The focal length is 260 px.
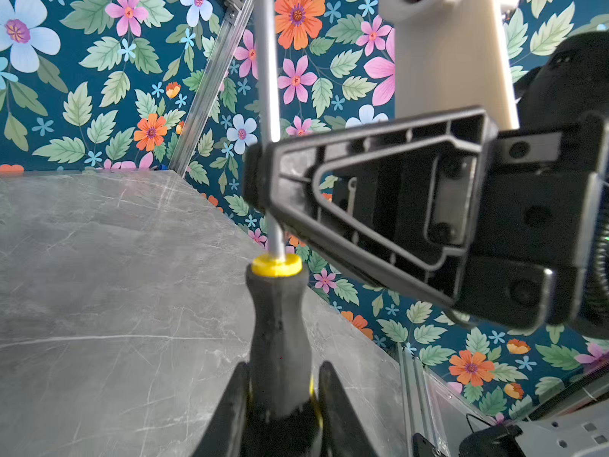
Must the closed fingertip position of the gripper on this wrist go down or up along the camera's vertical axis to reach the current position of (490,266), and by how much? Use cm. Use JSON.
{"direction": "up", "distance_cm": 4.0}

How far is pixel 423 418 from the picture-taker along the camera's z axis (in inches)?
19.37

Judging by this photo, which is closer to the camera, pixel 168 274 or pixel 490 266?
pixel 490 266

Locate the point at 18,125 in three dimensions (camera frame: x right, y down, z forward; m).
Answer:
(-0.419, -0.142, 0.345)

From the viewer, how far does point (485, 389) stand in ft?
2.03

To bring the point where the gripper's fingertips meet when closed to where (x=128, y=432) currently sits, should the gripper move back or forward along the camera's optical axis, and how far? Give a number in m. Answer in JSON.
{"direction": "forward", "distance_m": 0.130}

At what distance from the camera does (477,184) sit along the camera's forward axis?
94 mm

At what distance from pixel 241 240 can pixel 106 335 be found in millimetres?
339

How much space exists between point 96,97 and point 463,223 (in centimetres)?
56.7

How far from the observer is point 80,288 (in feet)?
0.96

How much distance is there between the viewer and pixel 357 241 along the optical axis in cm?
8.5

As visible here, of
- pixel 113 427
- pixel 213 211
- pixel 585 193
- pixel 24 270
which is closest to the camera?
pixel 585 193

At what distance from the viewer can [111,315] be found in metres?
0.29

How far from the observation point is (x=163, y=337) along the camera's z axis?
12.22 inches

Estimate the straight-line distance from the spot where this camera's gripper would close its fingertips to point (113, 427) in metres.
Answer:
0.24

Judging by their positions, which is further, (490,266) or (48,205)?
(48,205)

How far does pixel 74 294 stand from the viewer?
11.20 inches

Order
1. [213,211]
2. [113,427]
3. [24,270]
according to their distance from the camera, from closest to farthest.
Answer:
[113,427] → [24,270] → [213,211]

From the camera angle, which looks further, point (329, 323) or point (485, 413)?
point (485, 413)

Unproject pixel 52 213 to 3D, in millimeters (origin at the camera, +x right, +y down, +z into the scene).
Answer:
(-366, -20, 345)

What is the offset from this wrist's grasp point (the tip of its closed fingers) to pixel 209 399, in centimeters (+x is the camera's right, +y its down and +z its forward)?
(-10.5, 13.5, 19.6)

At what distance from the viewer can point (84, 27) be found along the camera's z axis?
355mm

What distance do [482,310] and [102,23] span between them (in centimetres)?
56.4

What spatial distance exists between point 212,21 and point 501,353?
0.93m

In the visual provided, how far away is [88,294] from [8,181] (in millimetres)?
223

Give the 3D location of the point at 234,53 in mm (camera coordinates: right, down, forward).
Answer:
(-166, -384, 590)

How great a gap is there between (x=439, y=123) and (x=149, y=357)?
34.5 centimetres
